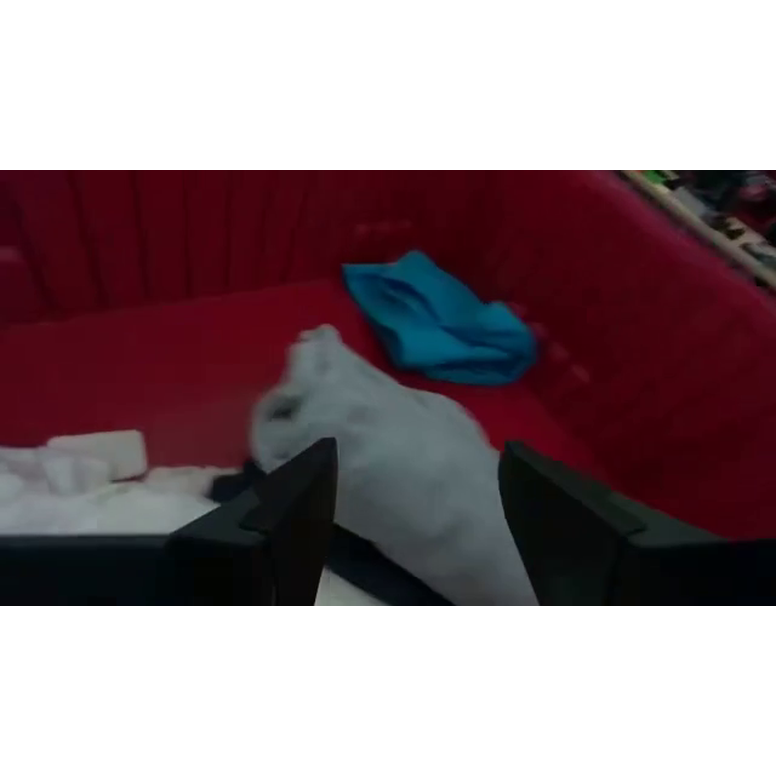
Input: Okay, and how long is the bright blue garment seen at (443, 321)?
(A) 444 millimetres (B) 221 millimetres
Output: B
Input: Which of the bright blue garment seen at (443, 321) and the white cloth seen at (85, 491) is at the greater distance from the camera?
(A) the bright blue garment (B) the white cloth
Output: A
